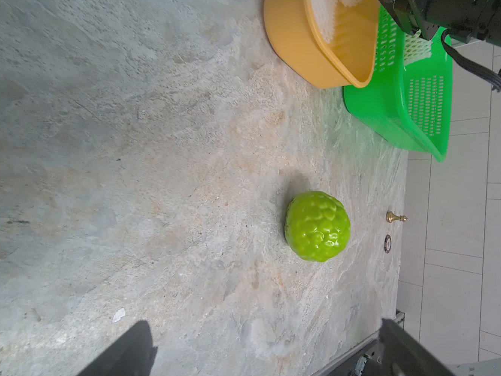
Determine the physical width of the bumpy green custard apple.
6.9 cm

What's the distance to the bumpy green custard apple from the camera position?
25.9 cm

